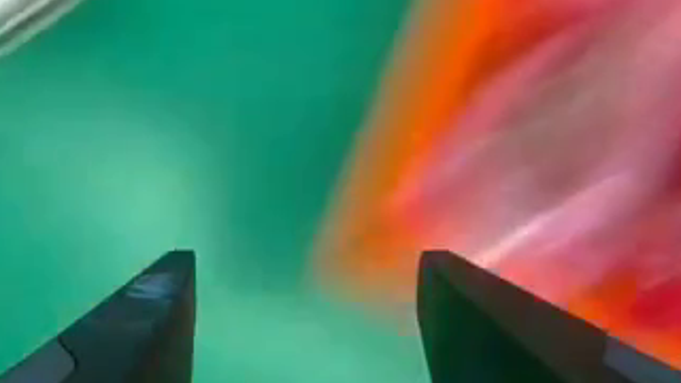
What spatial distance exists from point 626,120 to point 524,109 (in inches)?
1.13

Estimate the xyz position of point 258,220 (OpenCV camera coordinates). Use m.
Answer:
(-0.028, 0.009, 0.229)

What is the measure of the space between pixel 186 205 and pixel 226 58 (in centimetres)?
5.1

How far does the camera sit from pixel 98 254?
8.99 inches

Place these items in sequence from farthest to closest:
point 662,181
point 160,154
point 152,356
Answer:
point 160,154
point 662,181
point 152,356

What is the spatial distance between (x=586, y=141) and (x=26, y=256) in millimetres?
183

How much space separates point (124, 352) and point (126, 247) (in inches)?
6.58

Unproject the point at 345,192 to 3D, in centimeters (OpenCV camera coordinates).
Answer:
(0.1, 0.0, 22.9)

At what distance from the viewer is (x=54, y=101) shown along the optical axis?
0.743ft

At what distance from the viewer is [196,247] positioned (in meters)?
0.229

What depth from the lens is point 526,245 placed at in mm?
208

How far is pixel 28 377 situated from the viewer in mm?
64

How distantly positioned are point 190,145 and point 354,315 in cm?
7.8

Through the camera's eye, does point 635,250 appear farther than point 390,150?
No

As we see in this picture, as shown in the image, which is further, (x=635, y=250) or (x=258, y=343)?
(x=258, y=343)

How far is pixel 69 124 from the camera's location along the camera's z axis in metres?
0.227

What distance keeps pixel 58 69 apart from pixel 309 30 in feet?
0.284

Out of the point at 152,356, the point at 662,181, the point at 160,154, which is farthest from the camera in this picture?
the point at 160,154

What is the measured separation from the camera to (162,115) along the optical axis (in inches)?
8.95

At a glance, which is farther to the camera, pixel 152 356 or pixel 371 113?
pixel 371 113

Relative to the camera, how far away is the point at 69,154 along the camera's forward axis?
227 millimetres

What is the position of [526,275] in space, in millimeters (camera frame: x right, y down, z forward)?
(53, 24, 207)

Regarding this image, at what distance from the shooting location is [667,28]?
20.5 cm
